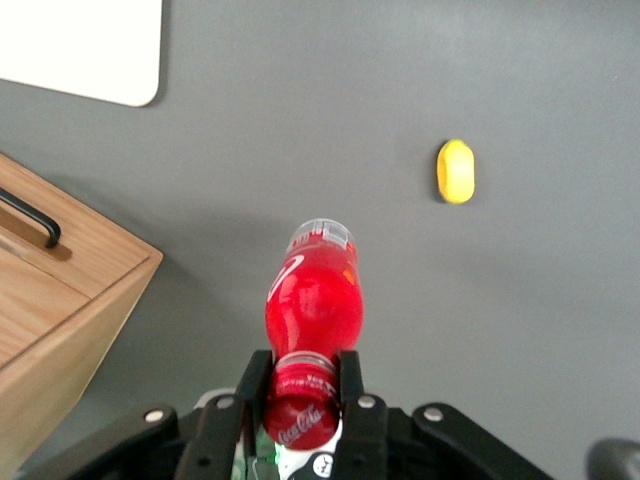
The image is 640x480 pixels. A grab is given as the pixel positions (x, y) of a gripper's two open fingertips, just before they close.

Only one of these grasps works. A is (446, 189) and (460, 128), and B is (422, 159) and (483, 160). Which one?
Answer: B

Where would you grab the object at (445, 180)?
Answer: [[425, 176], [479, 171]]

